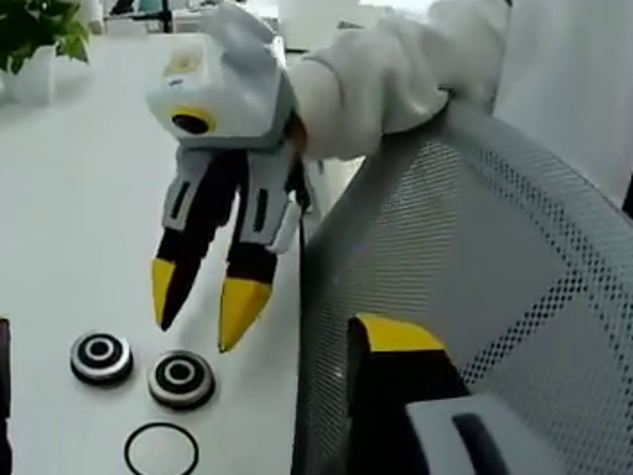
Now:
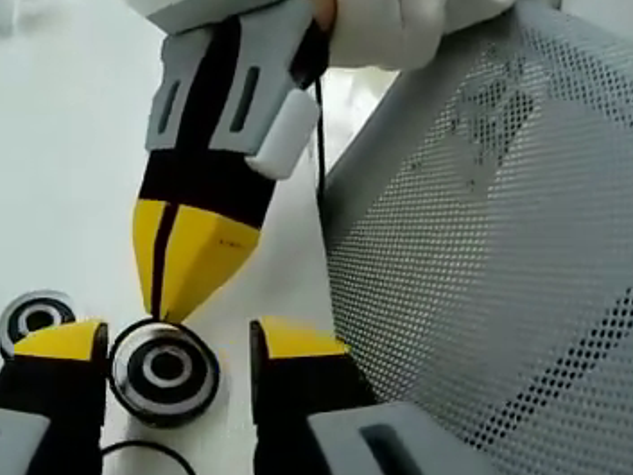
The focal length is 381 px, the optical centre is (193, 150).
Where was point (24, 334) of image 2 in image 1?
[88, 354]
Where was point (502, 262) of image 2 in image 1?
[418, 309]
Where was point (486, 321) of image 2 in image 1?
hidden
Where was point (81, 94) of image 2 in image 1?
[118, 170]
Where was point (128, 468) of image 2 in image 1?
[153, 440]
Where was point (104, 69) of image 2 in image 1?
[136, 145]
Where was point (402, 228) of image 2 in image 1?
[358, 282]
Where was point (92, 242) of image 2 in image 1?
[132, 294]
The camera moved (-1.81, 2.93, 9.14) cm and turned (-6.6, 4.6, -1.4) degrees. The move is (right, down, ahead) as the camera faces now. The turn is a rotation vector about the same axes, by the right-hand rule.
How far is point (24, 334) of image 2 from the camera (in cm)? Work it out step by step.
In image 1: (88, 354)
Lens distortion: too large to triangulate
Estimated depth ≈ 13.9 cm
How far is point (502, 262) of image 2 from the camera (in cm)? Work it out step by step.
In image 1: (418, 309)
Lens distortion: too large to triangulate
Estimated depth ≈ 12.7 cm
